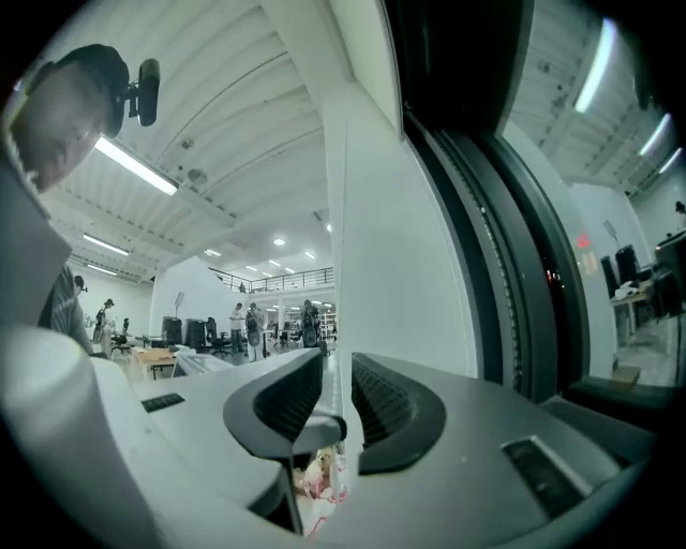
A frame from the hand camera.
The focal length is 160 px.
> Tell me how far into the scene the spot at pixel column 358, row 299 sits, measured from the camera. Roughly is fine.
The spot at pixel column 358, row 299 lies at roughly 12 inches from the camera.
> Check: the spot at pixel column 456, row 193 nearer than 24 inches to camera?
Yep.
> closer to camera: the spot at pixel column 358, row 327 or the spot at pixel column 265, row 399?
Looking at the spot at pixel column 358, row 327 and the spot at pixel column 265, row 399, what sits nearer the lens is the spot at pixel column 265, row 399.
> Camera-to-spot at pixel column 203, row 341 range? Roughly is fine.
The camera depth at the spot at pixel column 203, row 341 is 129 inches.
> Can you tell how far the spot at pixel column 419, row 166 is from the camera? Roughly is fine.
The z-distance from the camera to the spot at pixel column 419, row 166 is 13 inches.
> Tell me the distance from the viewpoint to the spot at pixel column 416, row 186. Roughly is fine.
The spot at pixel column 416, row 186 sits 12 inches from the camera.
